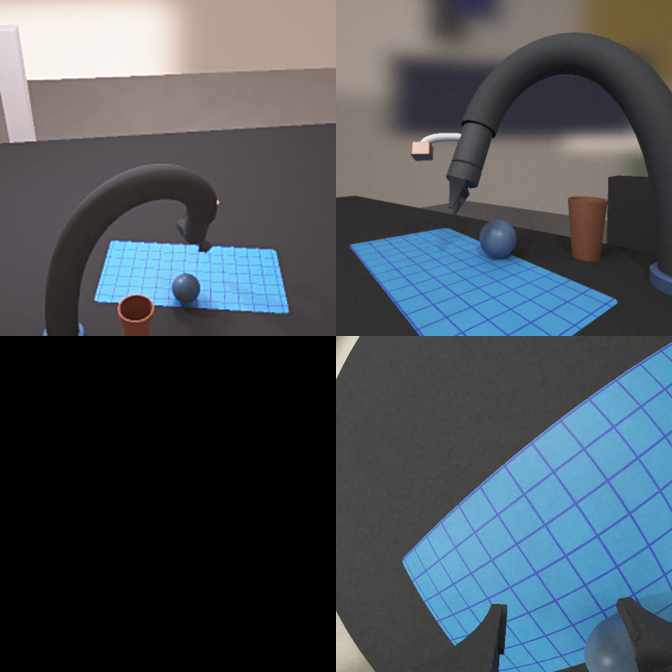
Between the ball located at (609, 648) and pixel (456, 457), the greater distance from the camera belongs to pixel (456, 457).
Pixel (452, 525) appears at a camera distance of 229 mm.
distance from the ball located at (609, 648) to pixel (406, 342) is roughly 509 mm
From where the picture was taken, pixel (406, 342) is about 275 mm away.
The distance from pixel (361, 363) to pixel (452, 525) is 513 mm.
Of pixel (507, 582) and pixel (353, 380), the one in front from the camera's view is pixel (507, 582).
